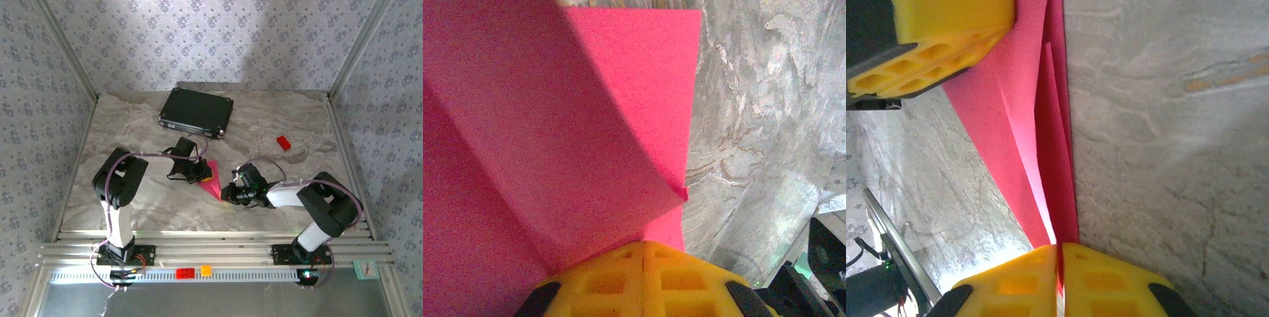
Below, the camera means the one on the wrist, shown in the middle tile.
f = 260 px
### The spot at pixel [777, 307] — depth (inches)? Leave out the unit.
6.0

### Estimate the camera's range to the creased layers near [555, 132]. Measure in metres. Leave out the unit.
0.054

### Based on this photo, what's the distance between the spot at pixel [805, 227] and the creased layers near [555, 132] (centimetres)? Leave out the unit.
58.3

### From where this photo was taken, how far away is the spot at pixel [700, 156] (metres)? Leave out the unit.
0.105

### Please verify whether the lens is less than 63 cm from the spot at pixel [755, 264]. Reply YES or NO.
YES

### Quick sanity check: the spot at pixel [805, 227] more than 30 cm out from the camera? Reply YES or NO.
YES

